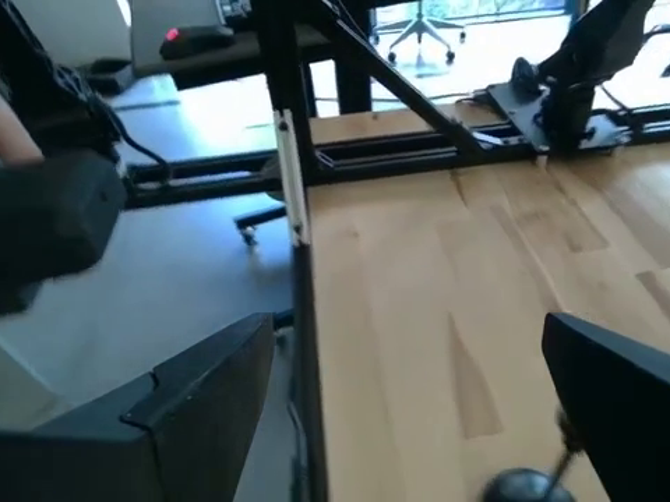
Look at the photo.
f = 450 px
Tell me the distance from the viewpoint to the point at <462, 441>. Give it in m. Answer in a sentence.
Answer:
The z-distance from the camera to the point at <462, 441> is 0.328 m.
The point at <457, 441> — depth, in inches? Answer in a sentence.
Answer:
From where the picture was taken, the point at <457, 441> is about 12.9 in away.
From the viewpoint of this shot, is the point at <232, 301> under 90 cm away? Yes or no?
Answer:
No.
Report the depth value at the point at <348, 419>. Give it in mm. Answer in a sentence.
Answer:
The camera is separated from the point at <348, 419> by 353 mm.
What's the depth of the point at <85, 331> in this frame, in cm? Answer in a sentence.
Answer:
The point at <85, 331> appears at a camera distance of 160.8 cm.
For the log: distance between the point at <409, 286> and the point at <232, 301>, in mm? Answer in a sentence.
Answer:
The point at <409, 286> and the point at <232, 301> sit about 1250 mm from each other.
